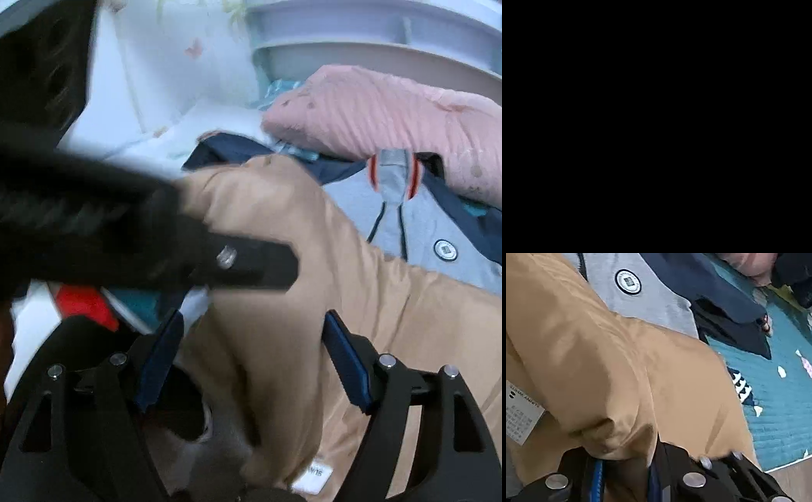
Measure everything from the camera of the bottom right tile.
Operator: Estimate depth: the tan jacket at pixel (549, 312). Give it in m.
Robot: About 0.097m.
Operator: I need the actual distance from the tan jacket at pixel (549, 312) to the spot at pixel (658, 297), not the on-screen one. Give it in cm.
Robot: About 40.3cm apart.
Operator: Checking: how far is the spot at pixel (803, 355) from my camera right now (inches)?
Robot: That's 36.3in.
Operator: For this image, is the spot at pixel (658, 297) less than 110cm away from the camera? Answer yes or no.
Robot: yes
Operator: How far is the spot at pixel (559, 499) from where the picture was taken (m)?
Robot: Around 0.073m.
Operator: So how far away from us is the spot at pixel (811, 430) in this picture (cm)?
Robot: Its depth is about 75.3cm.
